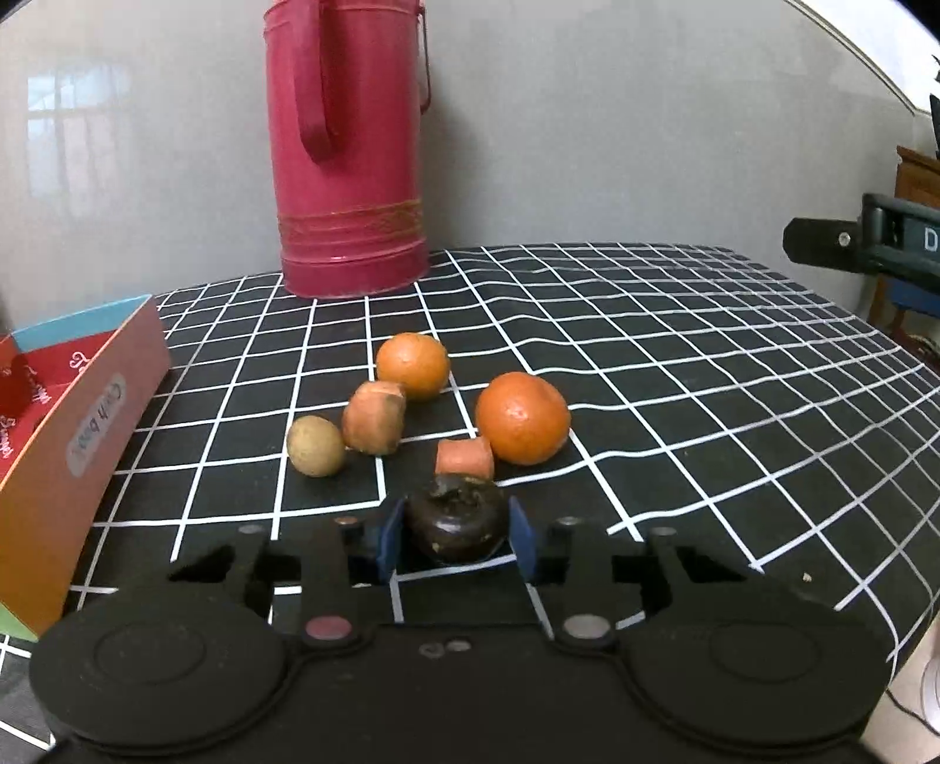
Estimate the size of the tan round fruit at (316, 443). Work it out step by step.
True size ≈ 2.7 cm
Opposite edges: (316, 415), (316, 478)
Size in pixels = 478 − 415 = 63 px
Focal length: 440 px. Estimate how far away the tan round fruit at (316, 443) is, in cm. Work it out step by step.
Distance = focal length × true size ÷ size in pixels = 440 × 2.7 ÷ 63 = 18.9 cm
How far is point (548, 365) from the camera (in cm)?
26.8
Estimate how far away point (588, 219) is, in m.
0.537
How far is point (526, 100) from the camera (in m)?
0.438
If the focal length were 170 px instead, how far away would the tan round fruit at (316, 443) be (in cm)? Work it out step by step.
Distance = focal length × true size ÷ size in pixels = 170 × 2.7 ÷ 63 = 7.3 cm
